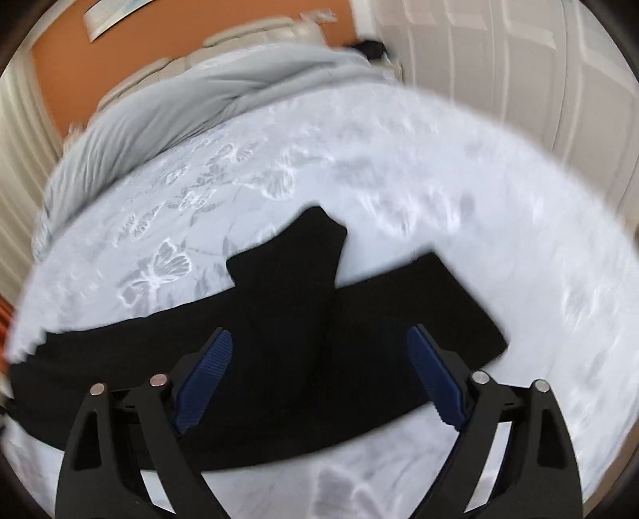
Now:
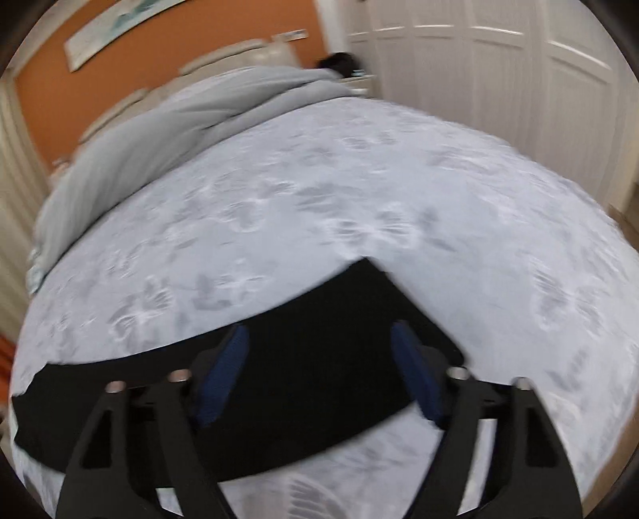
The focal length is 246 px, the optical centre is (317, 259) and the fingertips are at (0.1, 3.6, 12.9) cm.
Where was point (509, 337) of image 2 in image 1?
[540, 330]
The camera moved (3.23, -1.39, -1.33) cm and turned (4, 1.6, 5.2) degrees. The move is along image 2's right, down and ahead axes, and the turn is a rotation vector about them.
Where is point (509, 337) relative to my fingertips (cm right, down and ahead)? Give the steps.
In image 1: (540, 330)
Lens distortion: too large to triangulate
Depth by eye ≈ 16.1 cm
Right of the camera ≈ 17.0 cm
Down from the camera ≈ 7.0 cm
From the fingertips = (right, down, depth) - fingertips = (17.0, 7.0, 16.1) - (0.1, 3.6, 12.9) = (16.9, 3.4, 3.2) cm
Between the fingers? no
